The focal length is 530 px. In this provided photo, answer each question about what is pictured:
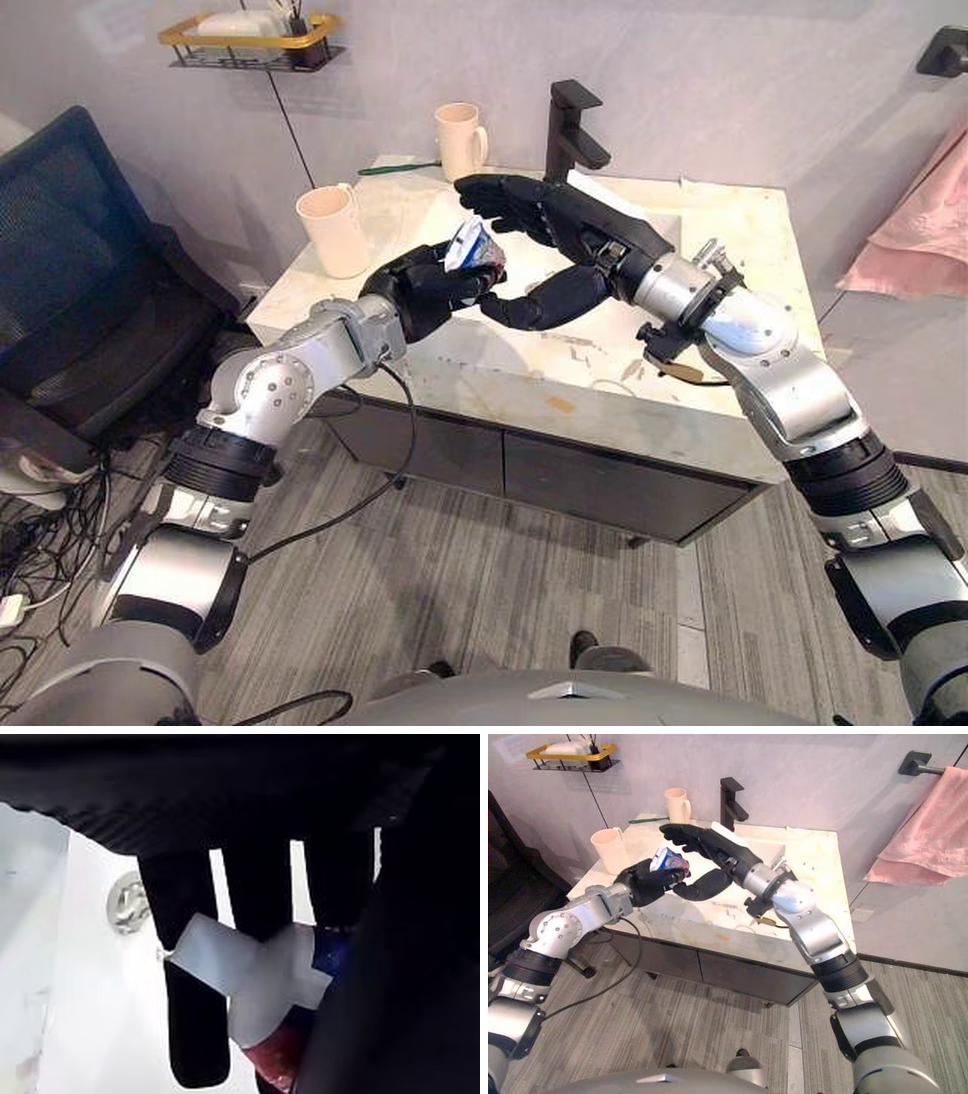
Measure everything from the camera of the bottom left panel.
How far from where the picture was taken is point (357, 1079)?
61mm

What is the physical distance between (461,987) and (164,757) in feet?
0.14

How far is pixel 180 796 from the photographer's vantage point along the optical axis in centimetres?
7.5

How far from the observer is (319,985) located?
0.329 feet

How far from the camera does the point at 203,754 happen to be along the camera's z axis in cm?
6.5

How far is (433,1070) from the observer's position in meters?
0.06

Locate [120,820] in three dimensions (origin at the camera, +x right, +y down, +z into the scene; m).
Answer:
(-0.016, -0.012, 0.080)

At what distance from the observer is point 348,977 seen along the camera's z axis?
6.3 centimetres

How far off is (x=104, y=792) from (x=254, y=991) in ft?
0.17

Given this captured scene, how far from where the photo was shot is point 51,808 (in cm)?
7.7

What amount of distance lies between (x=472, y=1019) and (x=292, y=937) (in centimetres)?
6.4

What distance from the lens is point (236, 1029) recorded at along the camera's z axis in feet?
0.35

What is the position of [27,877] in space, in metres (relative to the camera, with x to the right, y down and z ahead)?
(-0.080, -0.012, 0.221)

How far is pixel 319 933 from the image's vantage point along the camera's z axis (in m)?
0.11

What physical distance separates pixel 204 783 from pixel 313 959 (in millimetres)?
46

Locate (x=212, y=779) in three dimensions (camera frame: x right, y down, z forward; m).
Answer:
(-0.003, -0.016, 0.071)
